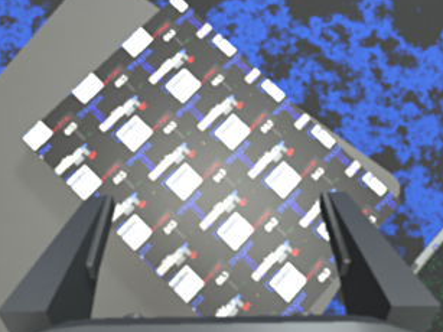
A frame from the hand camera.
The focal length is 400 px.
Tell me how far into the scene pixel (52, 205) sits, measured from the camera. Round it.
31 centimetres
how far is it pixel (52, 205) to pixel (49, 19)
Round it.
16 centimetres
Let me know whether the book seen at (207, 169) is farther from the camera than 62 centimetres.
No
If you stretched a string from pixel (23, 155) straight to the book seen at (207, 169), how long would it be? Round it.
15 centimetres
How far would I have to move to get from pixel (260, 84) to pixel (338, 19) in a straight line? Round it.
10 centimetres
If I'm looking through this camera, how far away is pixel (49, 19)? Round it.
33 centimetres
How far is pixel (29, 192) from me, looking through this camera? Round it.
31 centimetres
